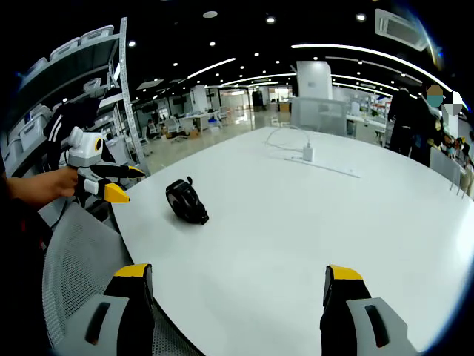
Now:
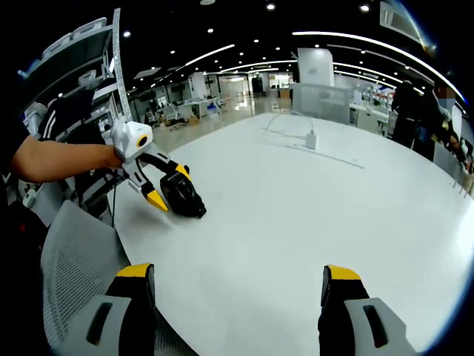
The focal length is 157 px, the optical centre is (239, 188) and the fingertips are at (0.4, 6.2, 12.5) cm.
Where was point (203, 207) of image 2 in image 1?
[206, 214]
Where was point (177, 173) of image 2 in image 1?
[182, 182]
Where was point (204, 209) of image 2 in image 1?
[206, 216]
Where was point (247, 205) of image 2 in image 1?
[247, 214]
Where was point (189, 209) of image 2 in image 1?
[193, 216]
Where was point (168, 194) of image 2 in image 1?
[173, 202]
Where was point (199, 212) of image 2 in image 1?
[202, 219]
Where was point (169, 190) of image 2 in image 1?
[175, 198]
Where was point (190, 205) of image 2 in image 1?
[194, 213]
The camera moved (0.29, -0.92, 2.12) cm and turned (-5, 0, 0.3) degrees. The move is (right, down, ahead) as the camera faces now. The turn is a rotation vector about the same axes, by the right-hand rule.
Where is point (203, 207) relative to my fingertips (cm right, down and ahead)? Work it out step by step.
Match in image 1: (206, 214)
Lens distortion: small
Corrected for the turn = (206, 214) rotated by (5, 0, -0.3) degrees = (206, 200)
Shift in y = 200 − 207 = -7 px, too small to triangulate
Depth ≈ 30.7 cm
Right of the camera ≈ -7.2 cm
Down from the camera ≈ 3.8 cm
Offset = (right, down, depth) − fingertips = (-7.2, 3.8, 30.7) − (0.4, 6.2, 12.5) = (-7.6, -2.4, 18.2) cm
Would closing now pinch that exact spot? no
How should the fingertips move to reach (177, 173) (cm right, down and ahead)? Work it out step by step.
Match in image 1: (182, 182)
Lens distortion: small
Corrected for the turn = (182, 182) rotated by (5, 0, -0.3) degrees = (182, 169)
Shift in x = 182 − 177 = 5 px, too small to triangulate
Depth ≈ 29.8 cm
Right of the camera ≈ -12.5 cm
Down from the camera ≈ -3.0 cm
Offset = (right, down, depth) − fingertips = (-12.5, -3.0, 29.8) − (0.4, 6.2, 12.5) = (-12.9, -9.2, 17.3) cm
Would closing now pinch that exact spot? no
